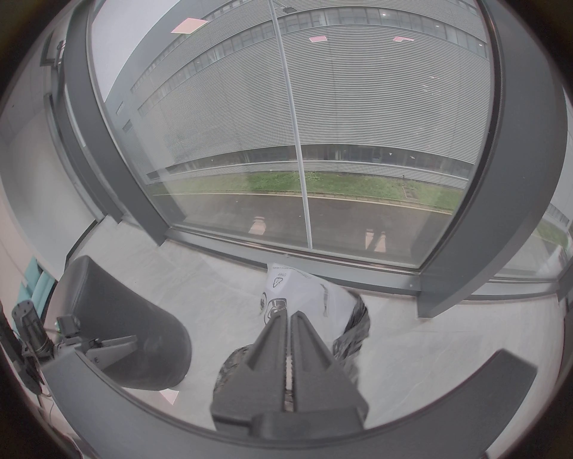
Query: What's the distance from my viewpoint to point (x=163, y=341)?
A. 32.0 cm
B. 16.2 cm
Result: A
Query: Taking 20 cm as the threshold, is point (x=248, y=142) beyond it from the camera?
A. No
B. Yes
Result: B
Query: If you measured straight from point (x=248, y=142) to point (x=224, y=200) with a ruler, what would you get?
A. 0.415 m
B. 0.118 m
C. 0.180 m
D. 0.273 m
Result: D
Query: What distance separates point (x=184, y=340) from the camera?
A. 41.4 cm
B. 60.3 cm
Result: A
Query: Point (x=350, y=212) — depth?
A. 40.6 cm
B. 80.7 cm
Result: A
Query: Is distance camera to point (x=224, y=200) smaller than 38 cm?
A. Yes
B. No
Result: B
